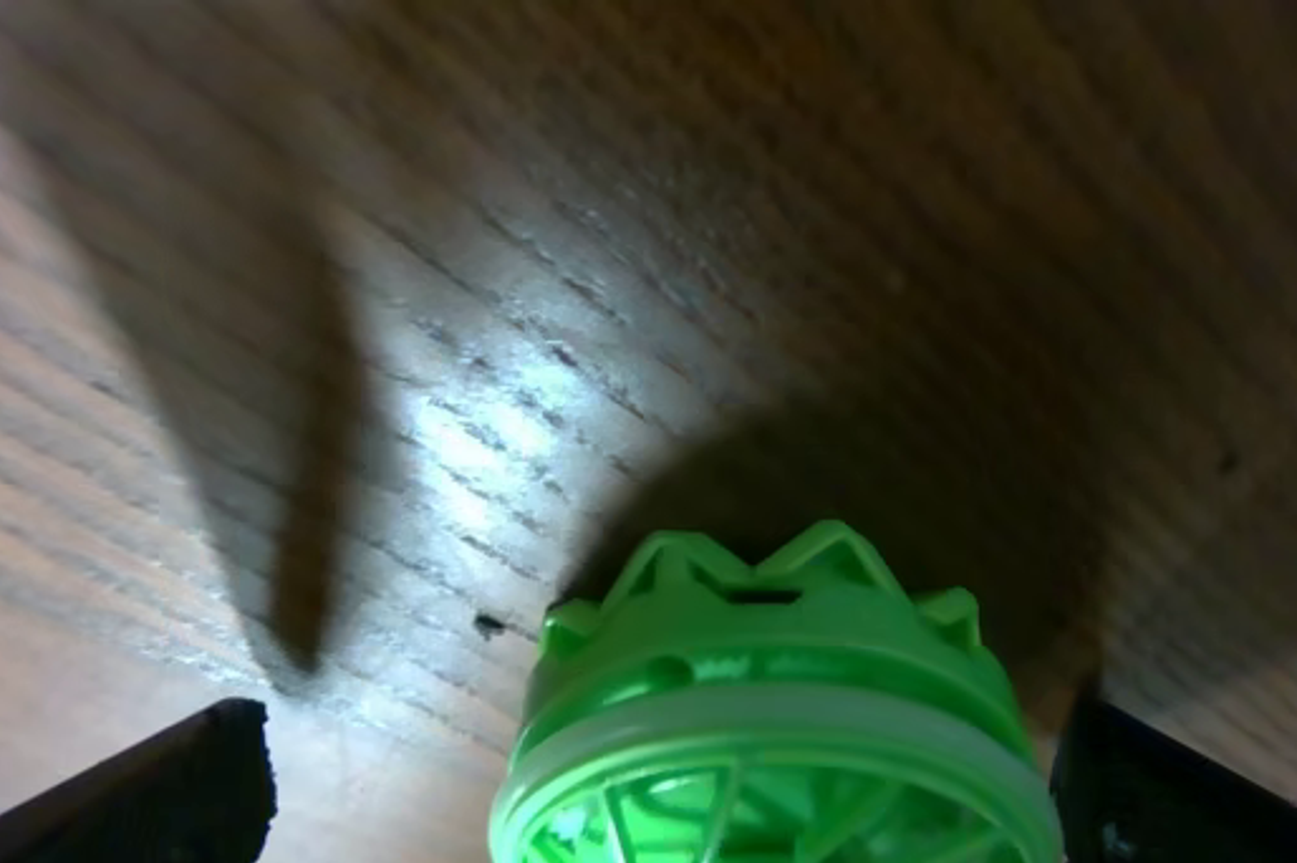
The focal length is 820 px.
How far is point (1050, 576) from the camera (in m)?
0.08
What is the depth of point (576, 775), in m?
0.07
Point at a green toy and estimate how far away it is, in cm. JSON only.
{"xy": [770, 758], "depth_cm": 6.1}
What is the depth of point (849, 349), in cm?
6.6
